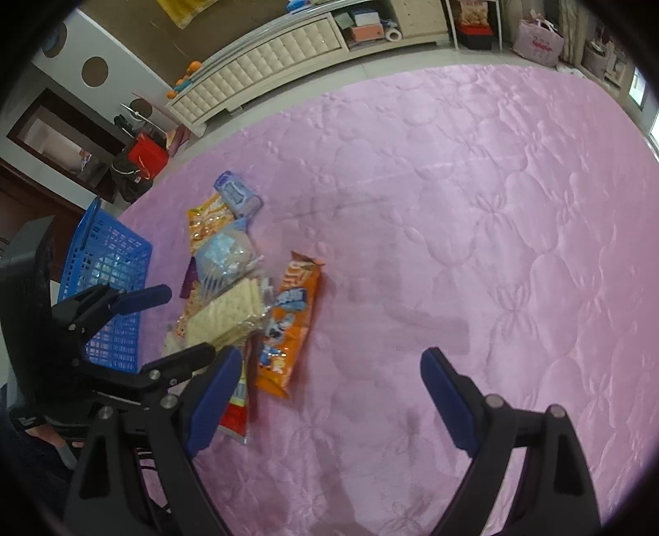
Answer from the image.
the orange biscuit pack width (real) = 0.030 m.
